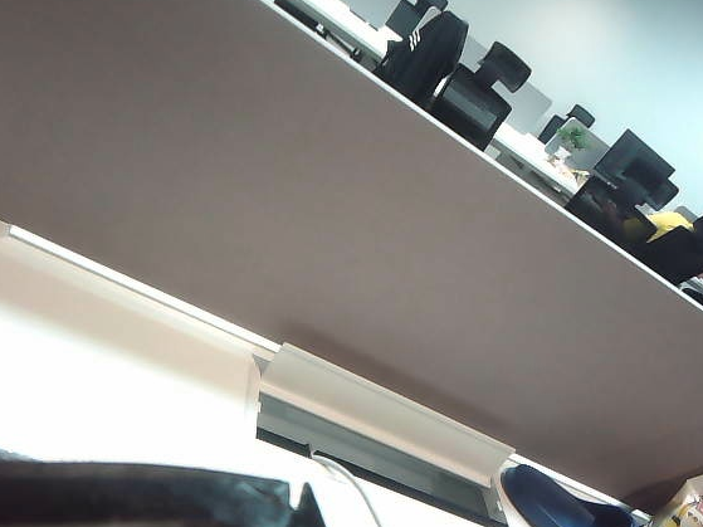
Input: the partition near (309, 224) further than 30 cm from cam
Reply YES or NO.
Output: YES
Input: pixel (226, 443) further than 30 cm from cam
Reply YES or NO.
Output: YES
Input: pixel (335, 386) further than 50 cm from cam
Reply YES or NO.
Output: YES
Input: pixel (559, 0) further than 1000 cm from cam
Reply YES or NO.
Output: NO
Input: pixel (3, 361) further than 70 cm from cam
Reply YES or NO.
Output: NO
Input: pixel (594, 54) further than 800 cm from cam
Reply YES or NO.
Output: NO
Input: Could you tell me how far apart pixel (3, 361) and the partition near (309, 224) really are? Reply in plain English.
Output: The distance from pixel (3, 361) to the partition near (309, 224) is 30.9 cm.
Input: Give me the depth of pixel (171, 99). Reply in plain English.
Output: Pixel (171, 99) lies at roughly 52.3 cm from the camera.
